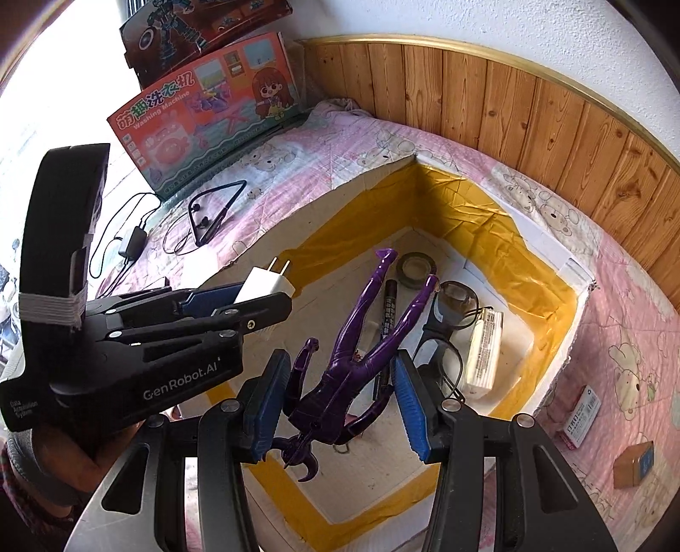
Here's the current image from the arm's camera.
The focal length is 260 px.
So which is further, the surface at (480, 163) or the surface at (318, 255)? The surface at (480, 163)
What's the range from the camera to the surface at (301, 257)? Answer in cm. 27.1 cm
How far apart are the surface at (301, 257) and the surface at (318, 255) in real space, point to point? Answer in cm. 2.2 cm
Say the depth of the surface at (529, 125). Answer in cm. 28.6 cm
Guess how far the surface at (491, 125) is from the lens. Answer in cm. 33.4 cm
